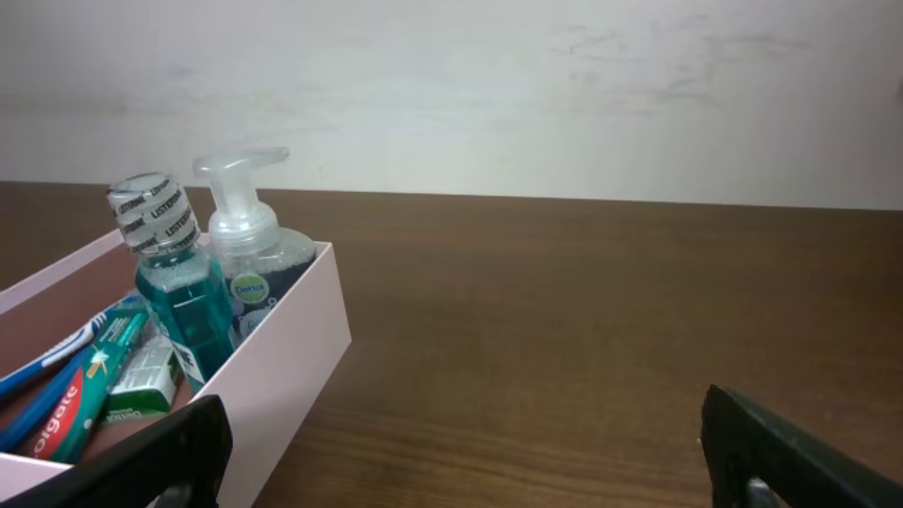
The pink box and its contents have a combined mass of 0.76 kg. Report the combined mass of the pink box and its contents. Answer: The pink box and its contents have a combined mass of 0.76 kg.
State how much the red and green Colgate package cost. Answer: I can't tell its price from the photo.
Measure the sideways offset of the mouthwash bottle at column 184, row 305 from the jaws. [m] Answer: Left by 0.127 metres
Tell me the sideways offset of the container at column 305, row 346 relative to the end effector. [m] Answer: Left by 0.097 metres
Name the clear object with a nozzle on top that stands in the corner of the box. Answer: A pump soap dispenser
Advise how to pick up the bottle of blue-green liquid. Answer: Grip its sides and keep it upright
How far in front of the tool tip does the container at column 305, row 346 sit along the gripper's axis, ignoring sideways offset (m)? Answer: 0.181 metres
